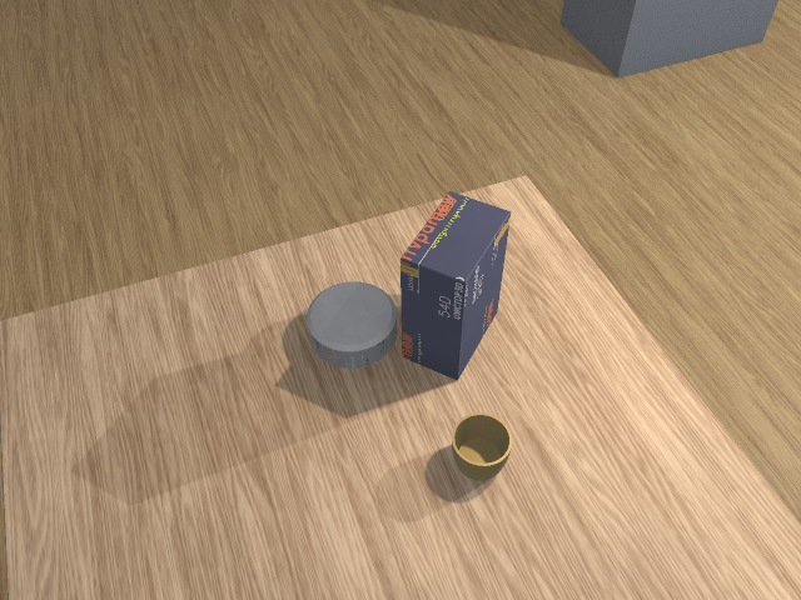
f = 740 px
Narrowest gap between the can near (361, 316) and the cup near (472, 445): 0.109 m
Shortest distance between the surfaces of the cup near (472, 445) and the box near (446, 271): 0.057 m
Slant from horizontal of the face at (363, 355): 89°
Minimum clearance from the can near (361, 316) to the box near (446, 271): 0.012 m
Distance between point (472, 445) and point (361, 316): 0.157 m
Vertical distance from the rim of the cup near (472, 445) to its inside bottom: 0.032 m
